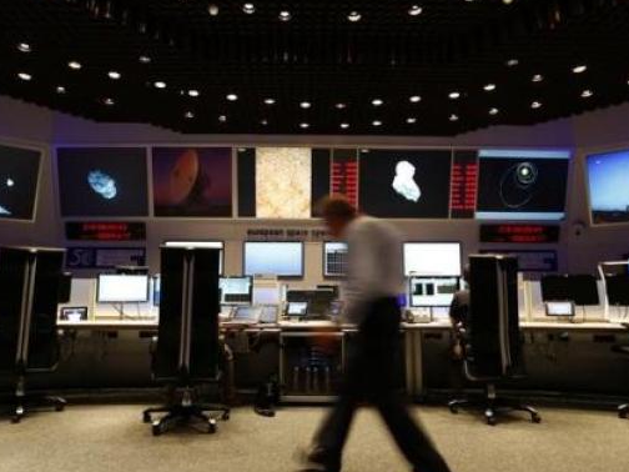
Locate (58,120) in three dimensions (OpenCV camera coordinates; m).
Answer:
(-3.77, -1.70, 6.81)

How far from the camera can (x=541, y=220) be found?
704cm

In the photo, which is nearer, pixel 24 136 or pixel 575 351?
pixel 575 351

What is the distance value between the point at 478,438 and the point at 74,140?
646 centimetres

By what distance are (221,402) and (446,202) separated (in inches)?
169

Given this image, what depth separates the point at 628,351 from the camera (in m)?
4.06

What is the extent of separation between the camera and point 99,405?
454 centimetres

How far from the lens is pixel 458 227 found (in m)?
7.03

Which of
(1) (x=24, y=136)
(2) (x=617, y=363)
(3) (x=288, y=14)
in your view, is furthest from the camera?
(1) (x=24, y=136)

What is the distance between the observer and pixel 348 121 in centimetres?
665

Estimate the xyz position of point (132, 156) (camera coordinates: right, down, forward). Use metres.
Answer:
(-2.66, -1.16, 6.80)

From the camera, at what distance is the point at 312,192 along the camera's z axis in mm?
6897

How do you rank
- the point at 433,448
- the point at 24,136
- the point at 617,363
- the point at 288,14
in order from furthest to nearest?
the point at 24,136 > the point at 617,363 > the point at 288,14 > the point at 433,448

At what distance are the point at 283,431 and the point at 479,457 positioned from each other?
143 centimetres

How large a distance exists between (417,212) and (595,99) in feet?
8.84

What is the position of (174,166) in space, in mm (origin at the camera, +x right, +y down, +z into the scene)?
(-2066, -1019, 6842)

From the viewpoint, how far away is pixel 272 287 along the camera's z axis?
5.20 metres

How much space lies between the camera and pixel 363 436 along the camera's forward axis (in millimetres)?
3402

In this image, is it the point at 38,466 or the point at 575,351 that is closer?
the point at 38,466

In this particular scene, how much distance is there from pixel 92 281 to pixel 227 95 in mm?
2722

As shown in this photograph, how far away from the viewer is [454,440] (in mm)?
3413

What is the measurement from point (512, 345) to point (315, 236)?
11.3 feet

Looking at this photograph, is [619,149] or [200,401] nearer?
[200,401]
